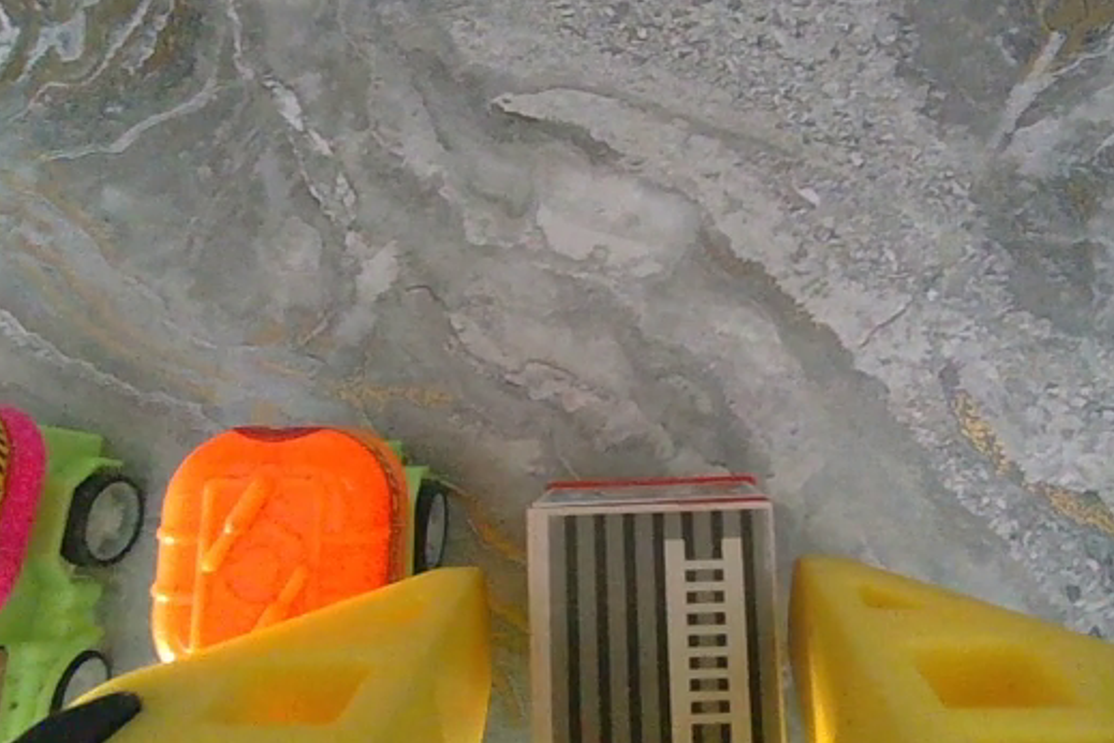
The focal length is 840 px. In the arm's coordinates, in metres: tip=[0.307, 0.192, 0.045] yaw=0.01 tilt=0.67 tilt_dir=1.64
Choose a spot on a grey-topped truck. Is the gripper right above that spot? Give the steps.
Grey-topped truck: at (655, 660)
Going straight down, the gripper lands at: (641, 601)
Offset right in the picture ≈ 0.001 m
Offset up in the picture ≈ -0.005 m
Picture right, in the arm's axes = (cos(yaw), sin(yaw)) = (cos(0.01), sin(0.01)) = (1.000, 0.010)
Picture up, in the arm's axes = (-sin(yaw), cos(yaw)) = (-0.010, 1.000)
Move = offset right × picture right + offset up × picture up = 0.001 × (1.000, 0.010) + (-0.005) × (-0.010, 1.000) = (0.001, -0.005) m
Goal = tip + move = (0.307, 0.192) + (0.001, -0.005) = (0.308, 0.187) m
Distance to move = √(0.001² + (-0.005)²) = 0.005 m
Lined up (within 0.02 m)? 0.005 < 0.02, so yes
